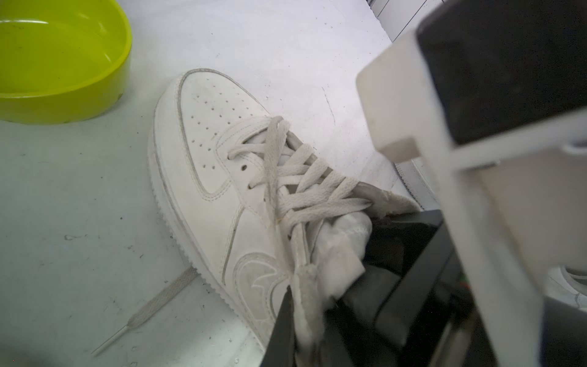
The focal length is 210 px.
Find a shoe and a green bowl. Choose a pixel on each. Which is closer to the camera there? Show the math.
Shoe: pixel (267, 220), depth ≈ 10.1 cm
Green bowl: pixel (66, 41), depth ≈ 15.9 cm
Depths: 10.1 < 15.9
Closer: shoe
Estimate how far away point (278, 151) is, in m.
0.121
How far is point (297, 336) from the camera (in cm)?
6.9
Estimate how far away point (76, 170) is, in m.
0.142
